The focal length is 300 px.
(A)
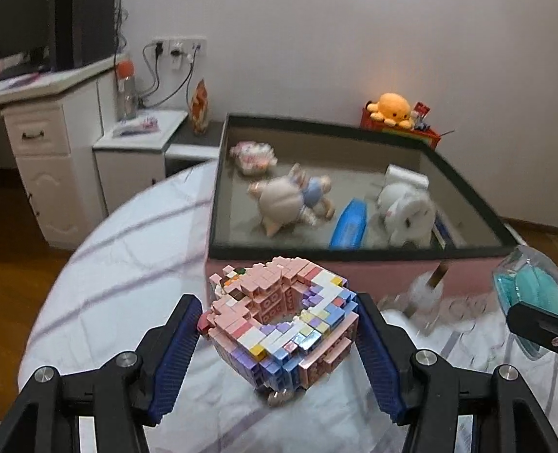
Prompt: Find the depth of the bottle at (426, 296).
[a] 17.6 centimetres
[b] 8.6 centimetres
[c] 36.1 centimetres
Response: a

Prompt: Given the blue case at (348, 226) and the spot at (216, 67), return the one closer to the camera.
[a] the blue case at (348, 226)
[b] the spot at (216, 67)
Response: a

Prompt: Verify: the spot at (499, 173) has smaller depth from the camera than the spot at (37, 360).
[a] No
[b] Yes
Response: a

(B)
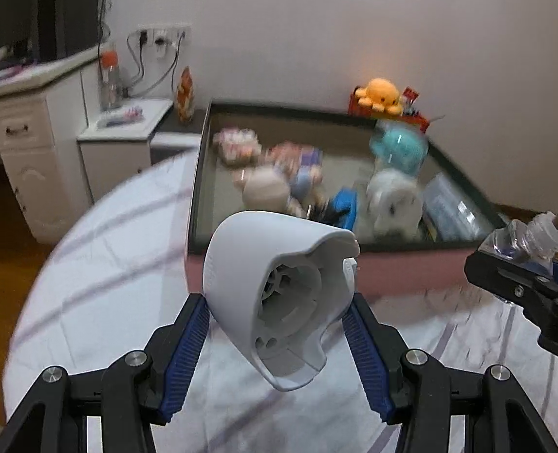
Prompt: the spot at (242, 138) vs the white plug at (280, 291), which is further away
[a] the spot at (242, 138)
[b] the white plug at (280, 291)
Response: a

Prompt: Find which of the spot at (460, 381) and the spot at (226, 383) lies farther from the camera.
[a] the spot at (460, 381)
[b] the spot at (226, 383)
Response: b

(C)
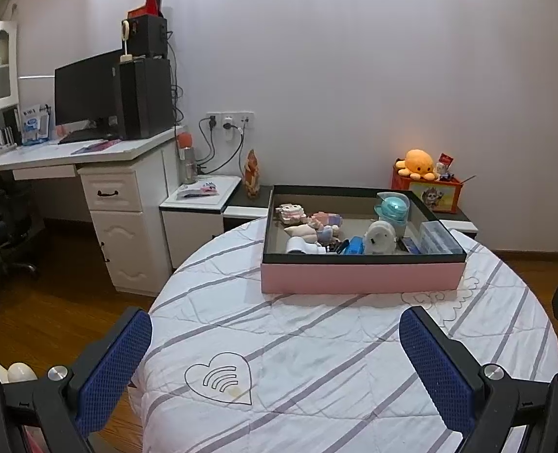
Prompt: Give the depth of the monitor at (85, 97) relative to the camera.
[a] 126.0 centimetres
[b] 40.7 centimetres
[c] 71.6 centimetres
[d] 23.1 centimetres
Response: a

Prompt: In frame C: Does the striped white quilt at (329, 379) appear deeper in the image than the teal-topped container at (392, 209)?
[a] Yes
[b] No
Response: b

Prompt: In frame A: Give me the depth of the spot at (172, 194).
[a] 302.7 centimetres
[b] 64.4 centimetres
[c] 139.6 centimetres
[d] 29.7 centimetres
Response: d

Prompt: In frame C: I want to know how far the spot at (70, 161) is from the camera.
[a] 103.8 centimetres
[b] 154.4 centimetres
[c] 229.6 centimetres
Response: a

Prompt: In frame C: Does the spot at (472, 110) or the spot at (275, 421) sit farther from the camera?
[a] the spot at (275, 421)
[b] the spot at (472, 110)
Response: b

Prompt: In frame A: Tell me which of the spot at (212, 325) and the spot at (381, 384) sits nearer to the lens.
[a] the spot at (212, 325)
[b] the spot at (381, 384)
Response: b

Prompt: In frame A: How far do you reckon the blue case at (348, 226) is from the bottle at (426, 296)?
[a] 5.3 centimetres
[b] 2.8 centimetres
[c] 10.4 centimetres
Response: c

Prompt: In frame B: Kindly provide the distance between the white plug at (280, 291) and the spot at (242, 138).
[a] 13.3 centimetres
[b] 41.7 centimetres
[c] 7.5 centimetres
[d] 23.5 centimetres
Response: d

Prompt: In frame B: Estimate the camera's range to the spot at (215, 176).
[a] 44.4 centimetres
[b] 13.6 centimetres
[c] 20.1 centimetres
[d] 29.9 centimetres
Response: d

